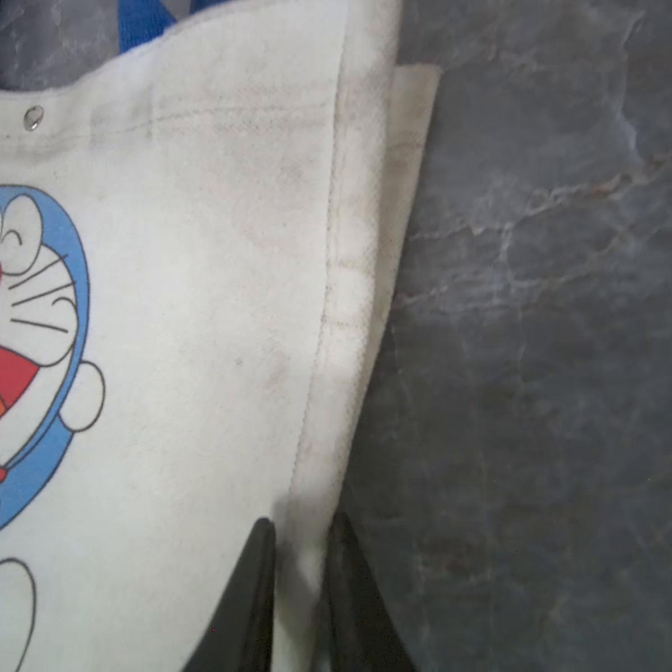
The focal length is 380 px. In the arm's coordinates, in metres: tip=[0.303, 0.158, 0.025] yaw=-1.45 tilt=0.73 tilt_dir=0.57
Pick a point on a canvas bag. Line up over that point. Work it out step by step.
Canvas bag: pixel (181, 229)
Where the gripper would land: (297, 542)
Offset right in the image: about -0.036 m
Offset up in the image: about 0.081 m
Image right, in the arm's axes = (cos(yaw), sin(yaw)) = (cos(-1.45), sin(-1.45)) = (0.121, -0.993)
Image up, in the arm's axes = (-sin(yaw), cos(yaw)) = (0.993, 0.121)
Move = offset right * image right + offset up * image up = -0.036 * (0.121, -0.993) + 0.081 * (0.993, 0.121) = (0.076, 0.046) m
Goal = tip + move = (0.303, 0.158) + (0.076, 0.046) = (0.379, 0.204) m
Length of the move = sqrt(0.076^2 + 0.046^2) = 0.089 m
Lined up to begin with (within 0.02 m)? 0.089 >= 0.02, so no
